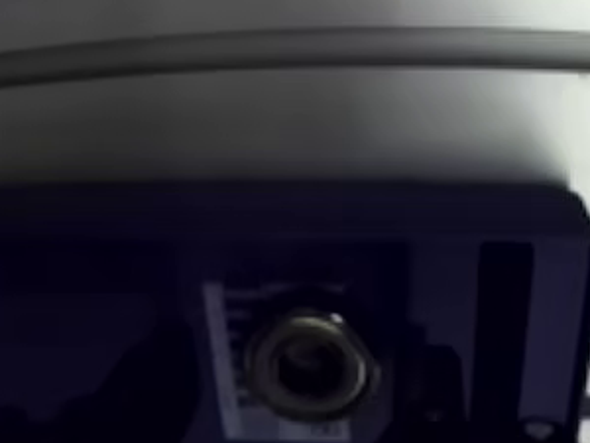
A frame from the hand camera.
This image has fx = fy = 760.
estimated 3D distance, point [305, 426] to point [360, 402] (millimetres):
25
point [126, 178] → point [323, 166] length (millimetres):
50
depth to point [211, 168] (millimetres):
183
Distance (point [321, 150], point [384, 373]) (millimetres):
58
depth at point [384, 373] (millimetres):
188
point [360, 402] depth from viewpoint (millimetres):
185
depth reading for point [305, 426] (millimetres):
203
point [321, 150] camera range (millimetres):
177
